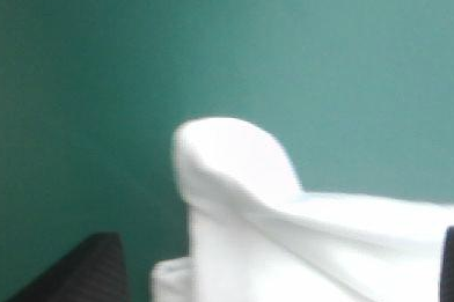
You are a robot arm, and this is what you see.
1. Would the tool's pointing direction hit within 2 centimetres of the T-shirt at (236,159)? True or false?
False.
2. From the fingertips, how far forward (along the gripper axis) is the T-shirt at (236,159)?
128 millimetres.
